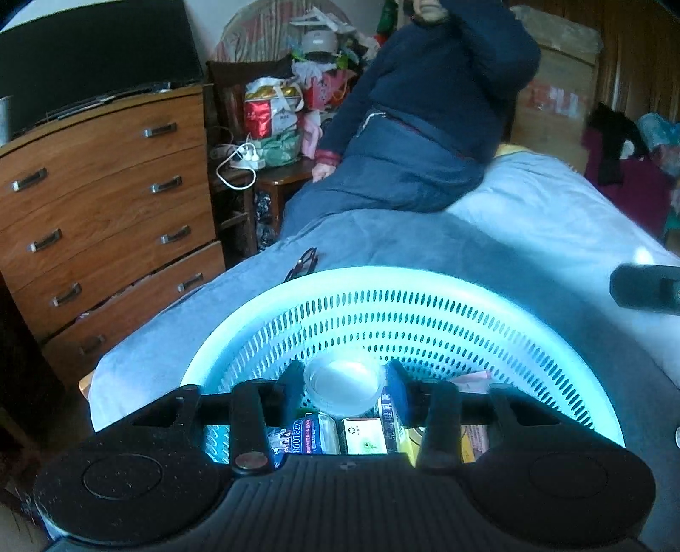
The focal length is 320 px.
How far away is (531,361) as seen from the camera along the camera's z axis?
11.84 inches

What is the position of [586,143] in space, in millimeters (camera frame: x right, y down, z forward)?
(1212, -756, 1163)

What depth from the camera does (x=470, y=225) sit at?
761mm

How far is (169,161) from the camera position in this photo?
2.819ft

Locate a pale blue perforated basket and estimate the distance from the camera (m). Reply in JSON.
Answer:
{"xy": [407, 314], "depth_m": 0.359}

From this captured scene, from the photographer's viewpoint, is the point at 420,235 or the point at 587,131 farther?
the point at 587,131

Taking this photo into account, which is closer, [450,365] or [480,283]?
[450,365]

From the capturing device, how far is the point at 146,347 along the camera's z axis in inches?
14.31

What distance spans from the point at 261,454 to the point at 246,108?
4.999 feet

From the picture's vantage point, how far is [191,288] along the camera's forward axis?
1.119 metres

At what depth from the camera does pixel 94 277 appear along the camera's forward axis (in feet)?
2.515

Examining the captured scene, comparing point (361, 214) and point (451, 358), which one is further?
point (361, 214)

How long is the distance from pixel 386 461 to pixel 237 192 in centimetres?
140.8

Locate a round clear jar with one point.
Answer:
[344, 386]

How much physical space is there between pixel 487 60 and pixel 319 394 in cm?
73.9

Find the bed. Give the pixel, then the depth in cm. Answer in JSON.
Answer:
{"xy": [531, 237], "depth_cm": 65.0}

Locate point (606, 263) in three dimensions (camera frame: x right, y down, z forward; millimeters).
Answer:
(530, -56, 497)

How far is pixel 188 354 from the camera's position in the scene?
0.367m

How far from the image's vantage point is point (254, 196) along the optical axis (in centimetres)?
130.0

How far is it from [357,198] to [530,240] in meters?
0.427
